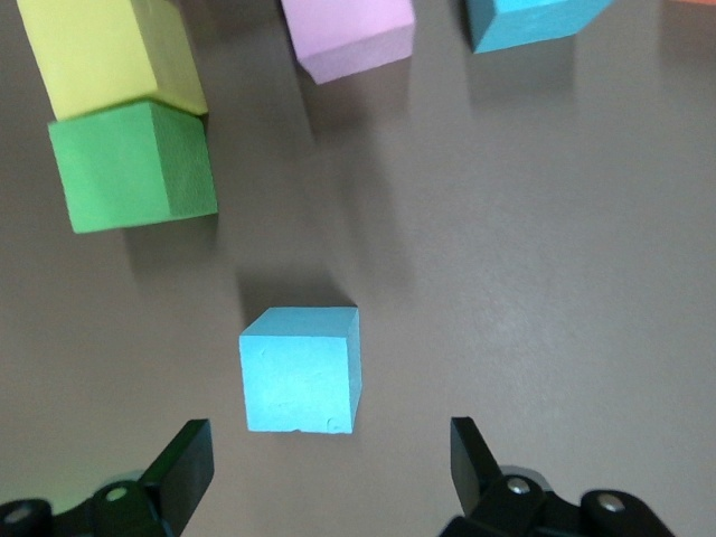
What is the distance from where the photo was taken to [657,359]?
0.281 metres

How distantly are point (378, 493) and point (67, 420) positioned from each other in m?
0.242

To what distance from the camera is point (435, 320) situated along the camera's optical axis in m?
0.290

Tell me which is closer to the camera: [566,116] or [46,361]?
[566,116]

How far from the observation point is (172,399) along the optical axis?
317 mm

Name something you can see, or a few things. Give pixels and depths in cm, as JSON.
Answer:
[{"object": "green block", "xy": [132, 168], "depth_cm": 22.7}, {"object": "light blue block", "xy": [300, 367], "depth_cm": 24.4}]

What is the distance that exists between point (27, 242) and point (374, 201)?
24.8 cm

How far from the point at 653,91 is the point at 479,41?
111 mm

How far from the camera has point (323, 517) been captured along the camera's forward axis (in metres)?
0.323

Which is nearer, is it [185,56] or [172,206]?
[172,206]

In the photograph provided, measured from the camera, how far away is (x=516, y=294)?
282 millimetres

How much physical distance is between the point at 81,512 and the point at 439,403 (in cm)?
23.4

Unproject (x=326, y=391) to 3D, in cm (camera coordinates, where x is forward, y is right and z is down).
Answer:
(24.5, -1.9, 6.8)

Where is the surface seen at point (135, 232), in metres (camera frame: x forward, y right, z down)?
(0.297, -0.155, -0.026)

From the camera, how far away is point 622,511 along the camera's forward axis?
0.308 ft

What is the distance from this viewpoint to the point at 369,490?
1.038 ft

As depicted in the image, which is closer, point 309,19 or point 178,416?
point 309,19

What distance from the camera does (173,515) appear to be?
0.389ft
